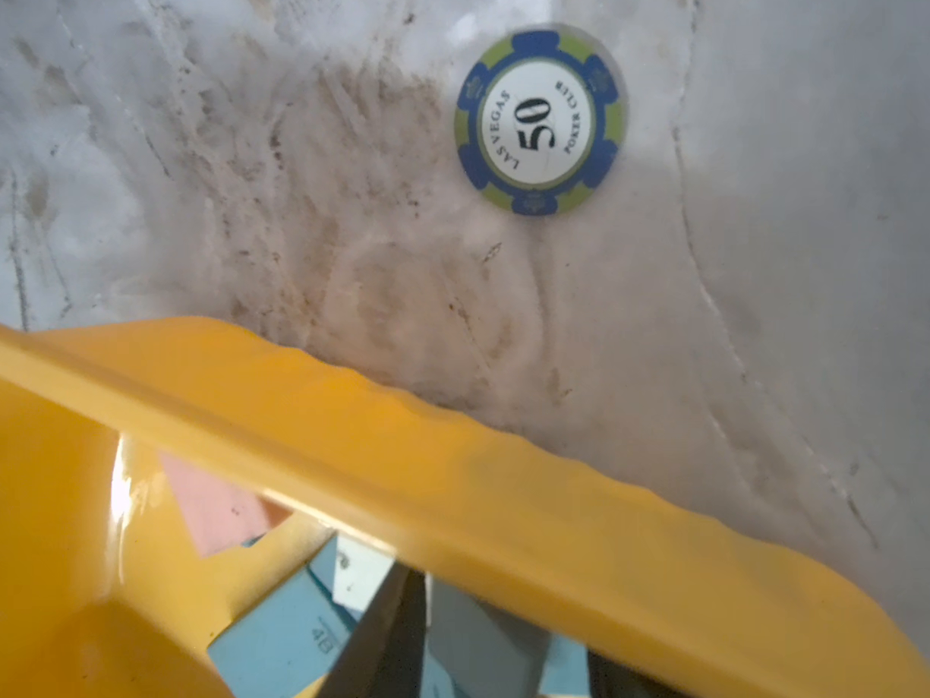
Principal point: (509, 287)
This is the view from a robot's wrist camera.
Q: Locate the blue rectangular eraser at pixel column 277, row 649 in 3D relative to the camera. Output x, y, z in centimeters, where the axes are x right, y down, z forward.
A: [-6.2, 9.3, 13.9]
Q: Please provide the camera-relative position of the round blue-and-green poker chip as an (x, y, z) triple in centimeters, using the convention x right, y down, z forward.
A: [0.8, -4.0, 12.0]
